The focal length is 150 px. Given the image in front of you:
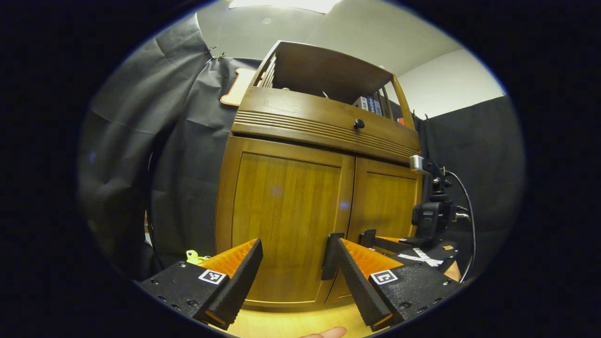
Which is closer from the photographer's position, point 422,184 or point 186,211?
point 422,184

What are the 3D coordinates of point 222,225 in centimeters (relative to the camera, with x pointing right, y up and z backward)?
(-15.3, -12.5, -24.7)

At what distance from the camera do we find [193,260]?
0.295 m

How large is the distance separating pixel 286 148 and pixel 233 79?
29.84 inches

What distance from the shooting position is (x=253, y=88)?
12.61 inches

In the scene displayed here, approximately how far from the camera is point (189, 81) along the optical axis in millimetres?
464

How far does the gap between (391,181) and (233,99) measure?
32.38 inches

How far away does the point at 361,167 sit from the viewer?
1.100ft

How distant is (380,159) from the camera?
360mm

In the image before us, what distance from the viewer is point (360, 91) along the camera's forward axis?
68.1cm

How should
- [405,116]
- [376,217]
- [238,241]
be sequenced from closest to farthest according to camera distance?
1. [238,241]
2. [376,217]
3. [405,116]

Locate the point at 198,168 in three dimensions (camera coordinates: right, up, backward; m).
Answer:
(-0.468, 0.007, -0.579)

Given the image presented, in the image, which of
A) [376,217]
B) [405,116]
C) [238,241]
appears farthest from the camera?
[405,116]

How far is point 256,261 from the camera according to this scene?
11.4 centimetres

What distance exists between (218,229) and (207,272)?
0.719 ft

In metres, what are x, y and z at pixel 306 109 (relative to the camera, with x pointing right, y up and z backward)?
(0.015, 0.160, -0.335)

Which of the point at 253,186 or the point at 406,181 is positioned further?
the point at 406,181

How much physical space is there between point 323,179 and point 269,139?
150 millimetres

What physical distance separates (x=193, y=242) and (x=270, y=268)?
54.5 centimetres

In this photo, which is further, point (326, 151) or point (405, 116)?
point (405, 116)

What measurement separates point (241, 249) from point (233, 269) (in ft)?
0.126

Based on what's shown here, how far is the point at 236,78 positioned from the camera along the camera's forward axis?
0.683 metres

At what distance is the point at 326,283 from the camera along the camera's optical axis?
0.280m
